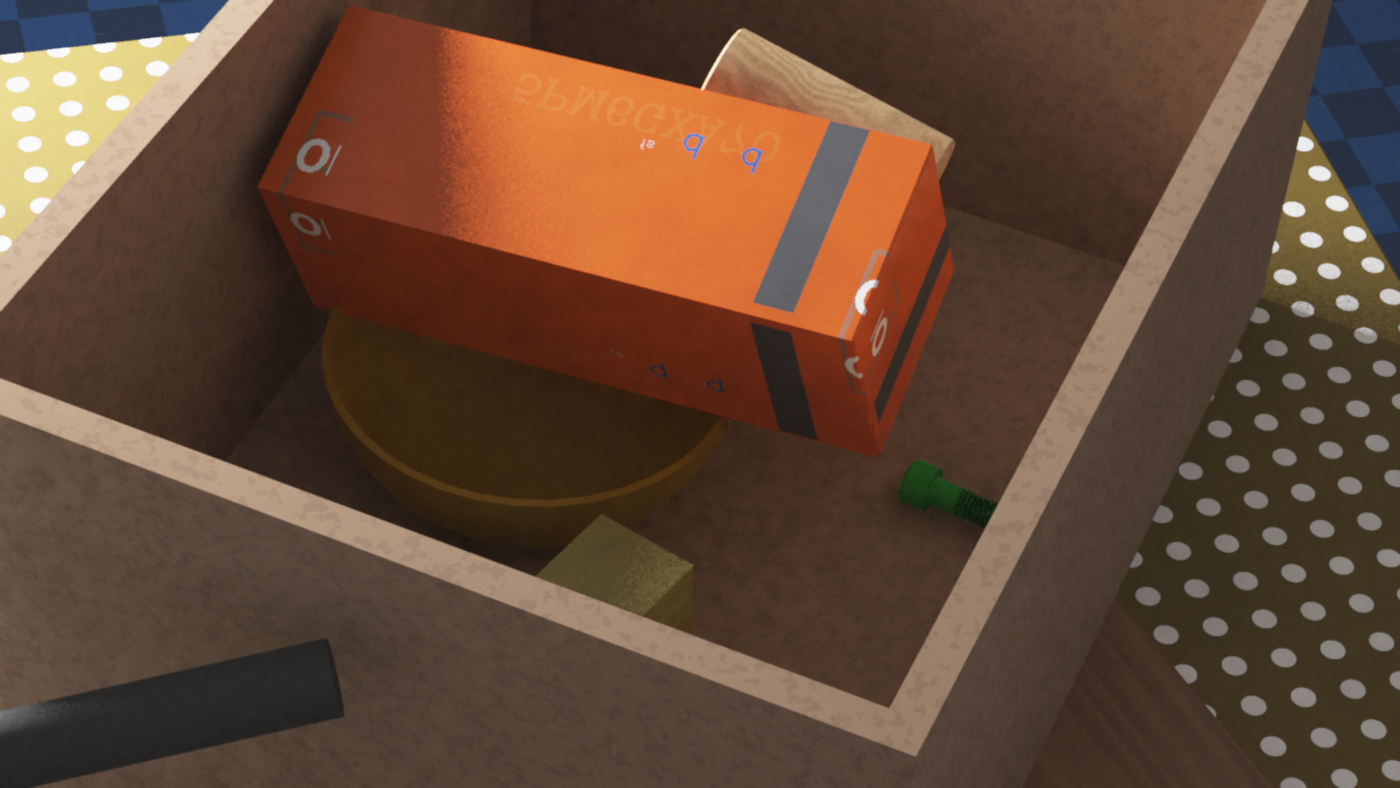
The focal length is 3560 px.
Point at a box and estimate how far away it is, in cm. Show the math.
Position in the image: (614, 227)
Endpoints: (283, 134), (937, 310)
Span in the image = sqrt((937 - 283)^2 + (310 - 134)^2) = 677 px
Actual span: about 21.3 cm
Depth = focal length * actual span / span in the image = 3560 * 21.3 / 677 = 112.0 cm
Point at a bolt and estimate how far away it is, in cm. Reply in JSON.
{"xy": [943, 494], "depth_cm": 118.3}
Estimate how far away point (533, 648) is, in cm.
93.3
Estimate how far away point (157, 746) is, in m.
0.941
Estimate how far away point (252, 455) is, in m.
1.191
